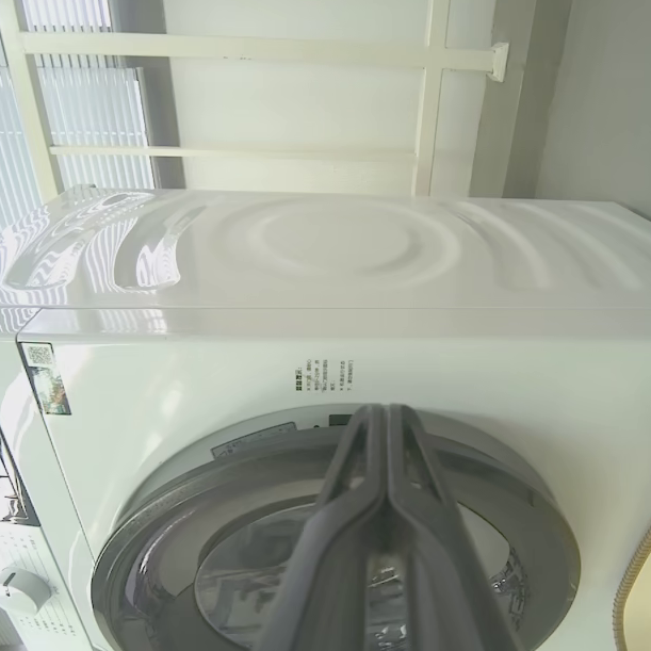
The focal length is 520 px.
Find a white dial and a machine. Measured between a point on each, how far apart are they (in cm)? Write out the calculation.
White dial: pixel (18, 590), depth ≈ 51.9 cm
Machine: pixel (435, 346), depth ≈ 41.7 cm
Offset in the image plane ≈ 47.0 cm
Depth offset = 51.9 - 41.7 = 10.2 cm
Distance = √(offset in the image plane² + depth offset²) = √(47.0² + 10.2²) = 48.1 cm
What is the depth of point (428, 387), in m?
0.437
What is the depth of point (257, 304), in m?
0.448
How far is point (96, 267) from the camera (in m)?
0.495
